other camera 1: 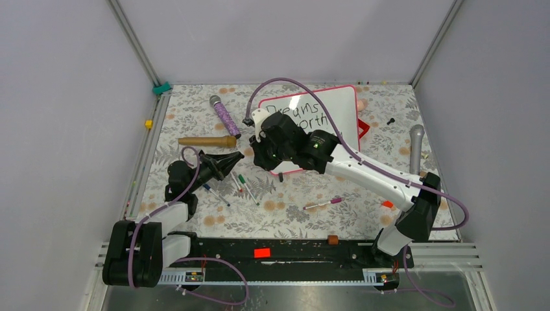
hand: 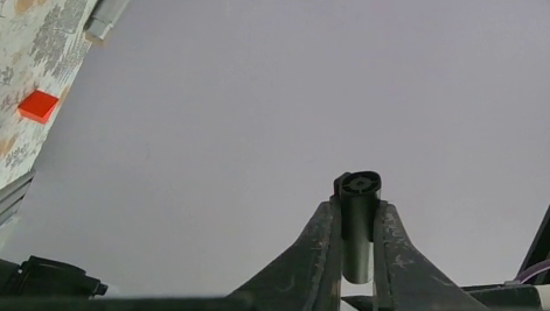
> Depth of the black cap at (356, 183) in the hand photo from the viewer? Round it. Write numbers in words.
fourteen centimetres
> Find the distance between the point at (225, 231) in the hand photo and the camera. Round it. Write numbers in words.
ninety-three centimetres
